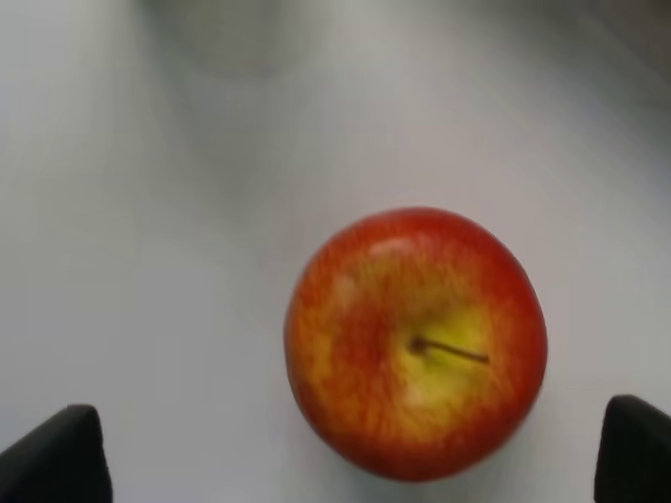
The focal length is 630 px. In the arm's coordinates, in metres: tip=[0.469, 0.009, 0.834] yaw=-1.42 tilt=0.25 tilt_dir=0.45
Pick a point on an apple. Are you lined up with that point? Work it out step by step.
Apple: pixel (416, 342)
Spot straight below the gripper: (364, 341)
Gap right in the picture ≈ 0.014 m
Gap up in the picture ≈ -0.001 m
Picture right, in the arm's axes = (cos(yaw), sin(yaw)) = (cos(-1.42), sin(-1.42)) = (0.150, -0.989)
Picture up, in the arm's axes = (-sin(yaw), cos(yaw)) = (0.989, 0.150)
Move = gap right × picture right + gap up × picture up = 0.014 × (0.150, -0.989) + (-0.001) × (0.989, 0.150) = (0.001, -0.014) m
New position = tip + move = (0.469, 0.009) + (0.001, -0.014) = (0.470, -0.005) m
Distance to move = √(0.001² + (-0.014)²) = 0.014 m
Lined up (within 0.02 m)? 0.014 < 0.02, so yes
